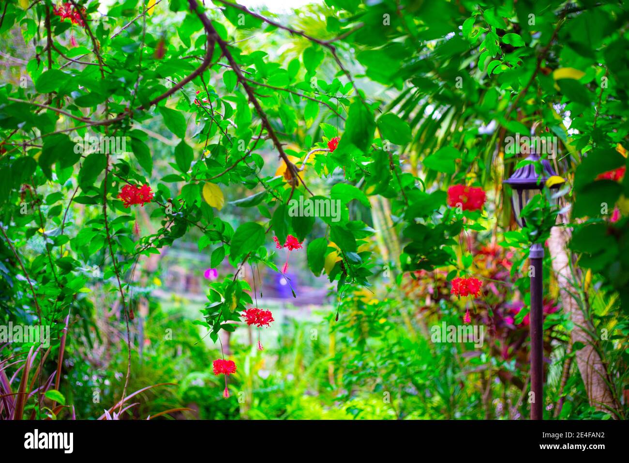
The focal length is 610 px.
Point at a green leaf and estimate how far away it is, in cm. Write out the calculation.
Pixel: (358, 128)
Edge pixels: (353, 145), (364, 104)
Size in the image = √((364 − 353)² + (145 − 104)²) = 42 px
True size ≈ 6.1 cm
Depth = focal length × true size ÷ size in the image = 610 × 6.1 ÷ 42 = 88.6 cm
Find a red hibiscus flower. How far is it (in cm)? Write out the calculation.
Pixel: (258, 320)
Edge pixels: (255, 307), (263, 349)
Size in the image = √((263 − 255)² + (349 − 307)²) = 43 px
True size ≈ 9.1 cm
Depth = focal length × true size ÷ size in the image = 610 × 9.1 ÷ 43 = 129.1 cm
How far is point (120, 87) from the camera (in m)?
1.005
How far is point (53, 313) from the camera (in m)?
1.407
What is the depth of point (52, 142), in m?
0.945
